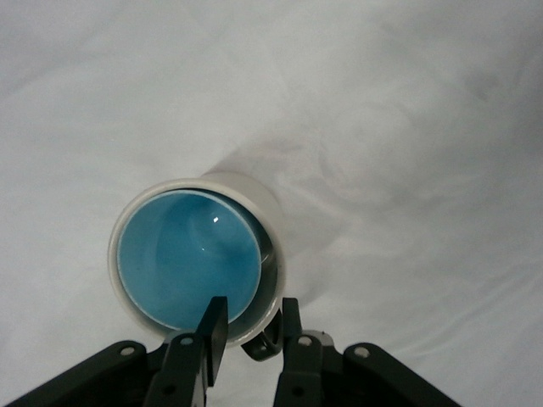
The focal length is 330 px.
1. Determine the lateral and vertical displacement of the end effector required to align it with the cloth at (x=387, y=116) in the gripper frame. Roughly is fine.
In the gripper's own frame, pointing the fingers straight at the cloth at (x=387, y=116) calls for a shift of 9 centimetres to the right and 12 centimetres up.
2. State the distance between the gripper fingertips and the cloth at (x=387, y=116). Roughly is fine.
It's 17 centimetres.
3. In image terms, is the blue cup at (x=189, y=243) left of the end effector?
yes
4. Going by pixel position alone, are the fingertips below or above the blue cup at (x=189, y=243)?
In the shot, the fingertips are below the blue cup at (x=189, y=243).
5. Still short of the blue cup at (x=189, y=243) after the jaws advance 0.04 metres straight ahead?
yes
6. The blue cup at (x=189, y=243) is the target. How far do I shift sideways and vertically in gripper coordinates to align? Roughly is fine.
It's 5 centimetres to the left and 3 centimetres up.
